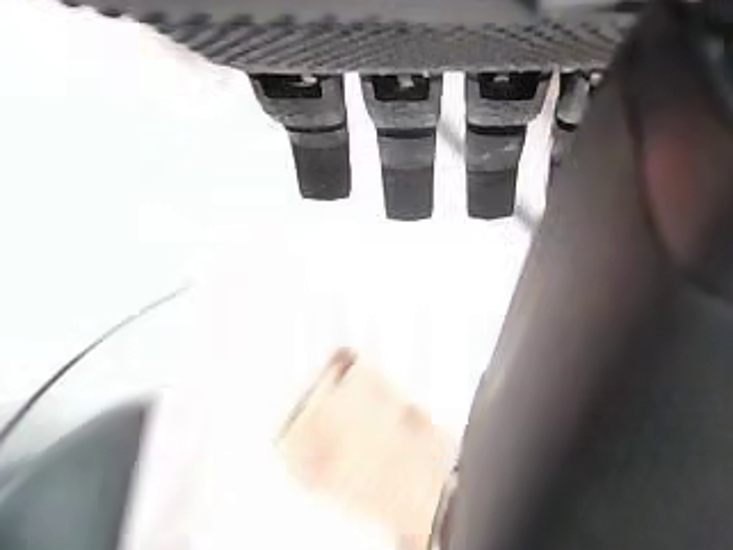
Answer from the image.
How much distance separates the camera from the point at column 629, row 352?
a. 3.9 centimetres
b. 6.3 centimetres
b
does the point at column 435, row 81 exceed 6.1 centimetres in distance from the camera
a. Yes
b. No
a
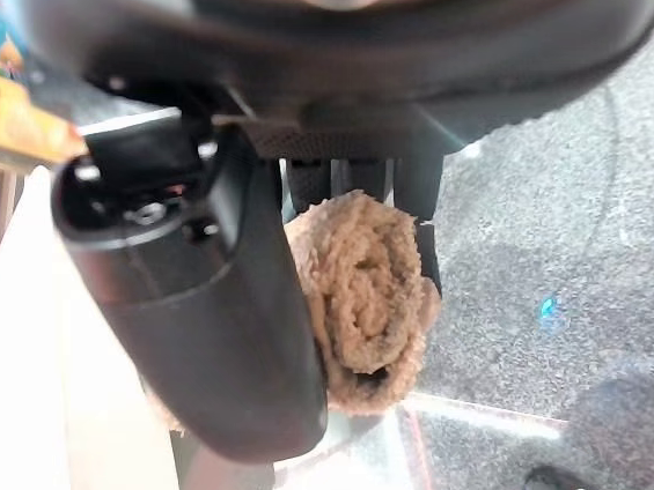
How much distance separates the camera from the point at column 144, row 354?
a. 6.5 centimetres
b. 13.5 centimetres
a
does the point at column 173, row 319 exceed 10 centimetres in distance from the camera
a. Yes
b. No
b
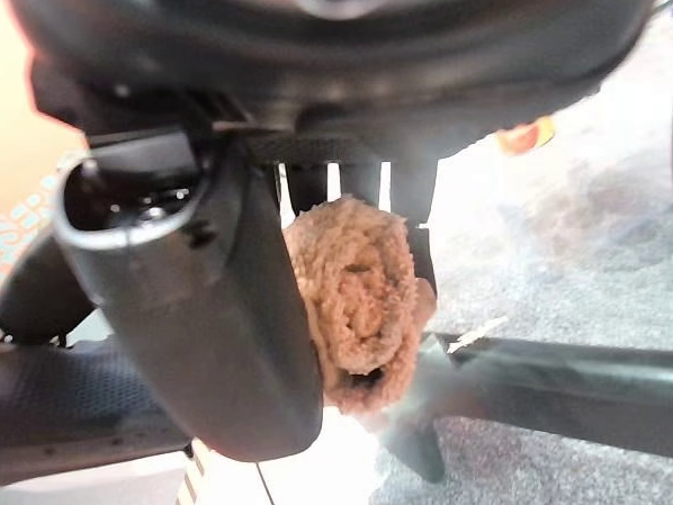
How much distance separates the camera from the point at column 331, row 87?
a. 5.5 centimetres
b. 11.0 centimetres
a
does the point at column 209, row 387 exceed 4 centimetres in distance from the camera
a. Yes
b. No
a
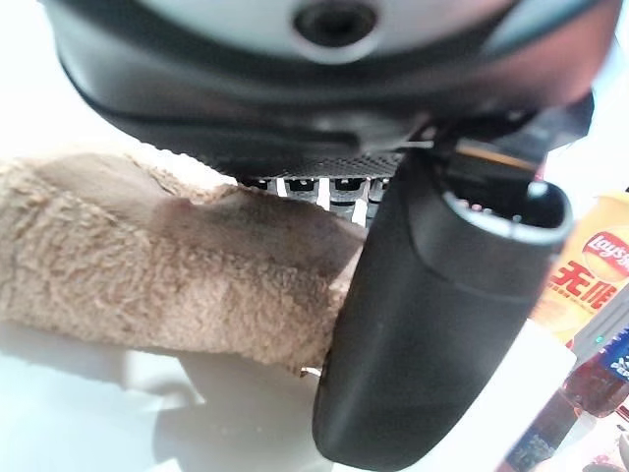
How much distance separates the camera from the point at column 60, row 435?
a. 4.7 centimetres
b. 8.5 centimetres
b
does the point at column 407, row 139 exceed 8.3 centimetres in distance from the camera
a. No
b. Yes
a
